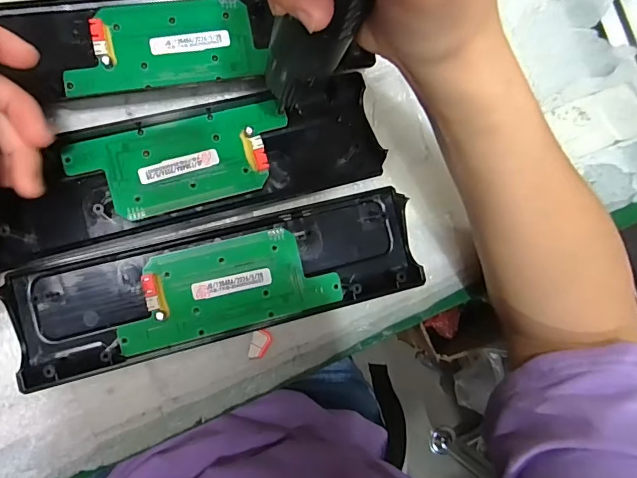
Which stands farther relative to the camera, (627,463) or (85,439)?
(85,439)

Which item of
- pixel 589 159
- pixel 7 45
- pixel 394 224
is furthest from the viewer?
pixel 589 159

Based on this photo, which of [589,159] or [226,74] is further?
[589,159]

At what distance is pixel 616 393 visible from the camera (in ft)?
0.788

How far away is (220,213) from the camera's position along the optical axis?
0.892 feet

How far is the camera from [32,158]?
203 mm

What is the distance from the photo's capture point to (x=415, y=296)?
1.017ft

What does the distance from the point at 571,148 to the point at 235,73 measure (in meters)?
0.256

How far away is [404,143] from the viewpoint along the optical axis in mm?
305

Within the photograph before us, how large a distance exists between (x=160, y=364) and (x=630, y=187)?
36.8 centimetres

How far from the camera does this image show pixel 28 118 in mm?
197

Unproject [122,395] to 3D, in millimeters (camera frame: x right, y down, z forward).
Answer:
(-122, 97, 258)

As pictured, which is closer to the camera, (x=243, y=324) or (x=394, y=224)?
(x=243, y=324)

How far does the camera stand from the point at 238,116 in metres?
0.271

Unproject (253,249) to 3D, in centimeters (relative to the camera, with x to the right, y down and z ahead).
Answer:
(-4.1, 0.7, 26.7)

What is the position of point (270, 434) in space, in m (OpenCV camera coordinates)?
(-0.042, 0.168, 0.368)

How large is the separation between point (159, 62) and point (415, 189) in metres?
0.189

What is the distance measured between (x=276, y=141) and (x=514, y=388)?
0.216 m

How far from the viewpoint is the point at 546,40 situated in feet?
1.119

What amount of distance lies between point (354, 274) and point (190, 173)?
0.124m

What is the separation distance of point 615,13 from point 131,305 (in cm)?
42.0

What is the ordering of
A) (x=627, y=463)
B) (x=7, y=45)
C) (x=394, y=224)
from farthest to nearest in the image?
(x=394, y=224) > (x=627, y=463) > (x=7, y=45)

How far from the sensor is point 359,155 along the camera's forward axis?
29.3cm
